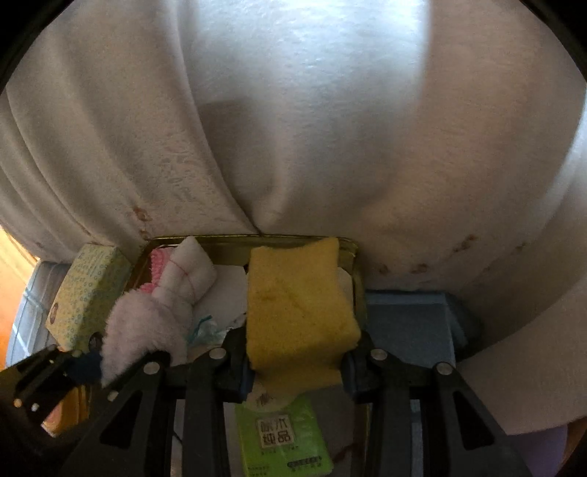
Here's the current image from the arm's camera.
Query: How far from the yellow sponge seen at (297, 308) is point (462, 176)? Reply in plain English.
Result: 4.2 inches or so.
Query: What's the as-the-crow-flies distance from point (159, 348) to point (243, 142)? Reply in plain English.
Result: It comes to 4.9 inches.
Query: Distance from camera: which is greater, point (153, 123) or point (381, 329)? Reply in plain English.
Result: The more distant is point (381, 329).
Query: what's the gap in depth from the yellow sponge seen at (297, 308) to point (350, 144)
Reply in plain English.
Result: 1.1 inches more distance.
